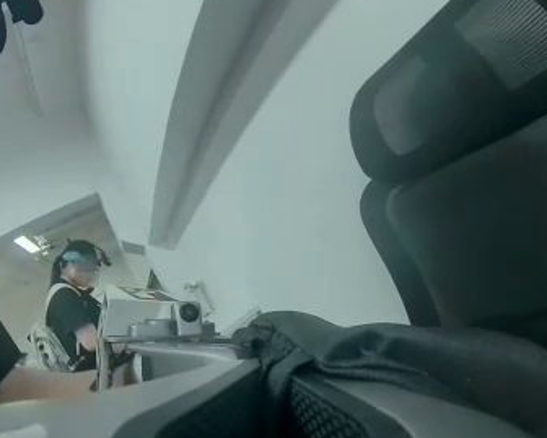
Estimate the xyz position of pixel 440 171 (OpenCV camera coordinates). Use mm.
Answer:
(255, -77, 336)

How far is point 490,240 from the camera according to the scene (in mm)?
296

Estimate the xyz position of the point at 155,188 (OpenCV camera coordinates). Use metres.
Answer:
(-0.567, -0.156, 1.124)

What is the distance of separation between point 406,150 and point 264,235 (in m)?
0.623

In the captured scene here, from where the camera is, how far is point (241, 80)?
670 mm

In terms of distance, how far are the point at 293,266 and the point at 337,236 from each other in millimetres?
245

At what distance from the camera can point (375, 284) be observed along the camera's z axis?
593mm

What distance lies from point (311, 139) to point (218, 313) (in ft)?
5.276

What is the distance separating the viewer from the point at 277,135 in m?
0.657

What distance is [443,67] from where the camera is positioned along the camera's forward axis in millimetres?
273

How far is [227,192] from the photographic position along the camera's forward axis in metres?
0.972

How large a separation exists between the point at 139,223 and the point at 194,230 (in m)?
0.940

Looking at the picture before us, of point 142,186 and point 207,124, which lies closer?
point 207,124

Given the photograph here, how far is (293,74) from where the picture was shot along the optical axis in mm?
540

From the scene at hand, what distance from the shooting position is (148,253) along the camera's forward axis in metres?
2.034

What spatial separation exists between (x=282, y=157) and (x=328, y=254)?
302 mm

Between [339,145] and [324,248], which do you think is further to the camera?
[324,248]

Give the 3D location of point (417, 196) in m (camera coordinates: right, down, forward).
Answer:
(0.239, -0.042, 0.377)

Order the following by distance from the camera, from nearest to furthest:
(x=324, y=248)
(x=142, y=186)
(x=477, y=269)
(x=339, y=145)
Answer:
(x=477, y=269)
(x=339, y=145)
(x=324, y=248)
(x=142, y=186)

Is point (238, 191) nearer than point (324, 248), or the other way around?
point (324, 248)

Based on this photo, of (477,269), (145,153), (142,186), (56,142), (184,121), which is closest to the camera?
(477,269)

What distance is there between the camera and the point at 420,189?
369 mm

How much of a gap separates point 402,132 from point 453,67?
11.5 centimetres
